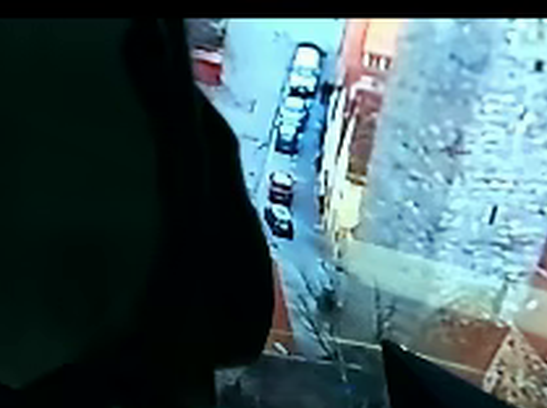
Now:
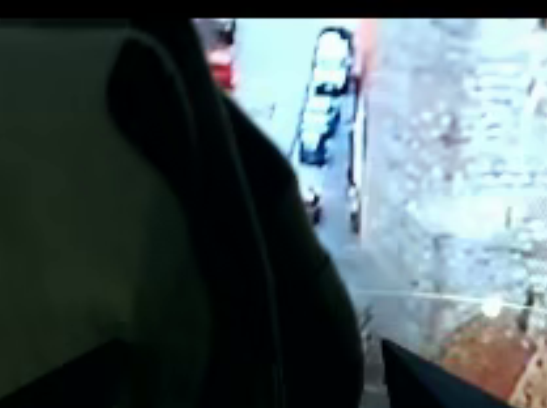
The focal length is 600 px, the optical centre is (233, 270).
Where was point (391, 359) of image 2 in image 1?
on the gripper
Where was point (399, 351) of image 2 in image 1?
on the gripper
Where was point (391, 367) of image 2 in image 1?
on the gripper
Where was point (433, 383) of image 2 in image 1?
on the gripper
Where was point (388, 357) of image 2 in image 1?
on the gripper
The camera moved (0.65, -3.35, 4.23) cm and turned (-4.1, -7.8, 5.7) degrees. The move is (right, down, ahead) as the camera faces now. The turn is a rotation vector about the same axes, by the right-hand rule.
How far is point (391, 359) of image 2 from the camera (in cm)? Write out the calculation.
Match in image 1: it moves with the camera, so can't triangulate
Depth ≈ 15.4 cm
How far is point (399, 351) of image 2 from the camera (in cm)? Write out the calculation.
Match in image 1: it moves with the camera, so can't triangulate
Depth ≈ 15.5 cm
